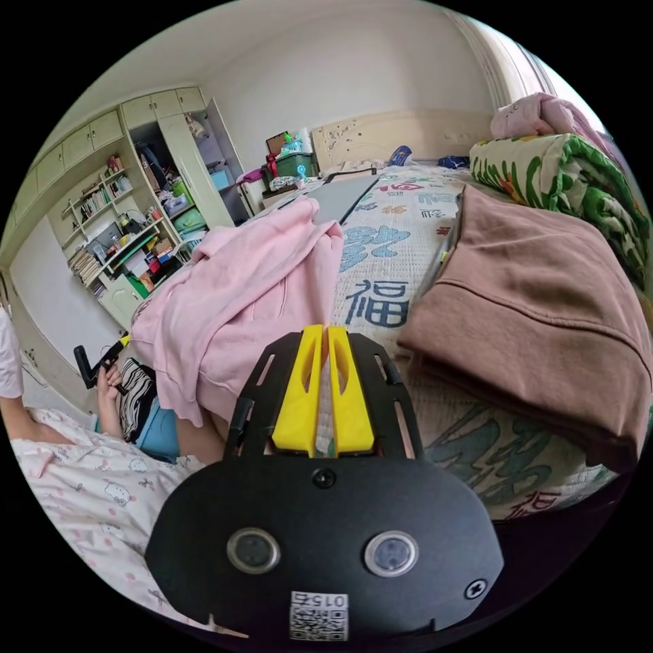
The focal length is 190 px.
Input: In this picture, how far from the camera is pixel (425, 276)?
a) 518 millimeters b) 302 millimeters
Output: b
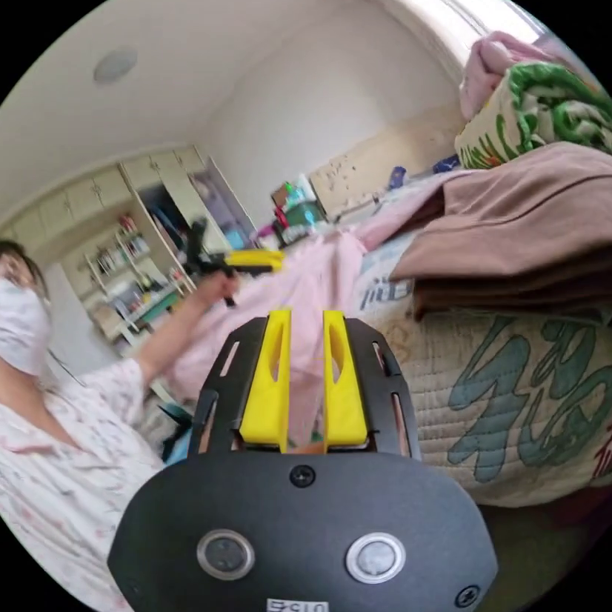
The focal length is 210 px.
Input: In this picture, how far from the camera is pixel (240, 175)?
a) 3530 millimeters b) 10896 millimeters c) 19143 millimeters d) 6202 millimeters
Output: a
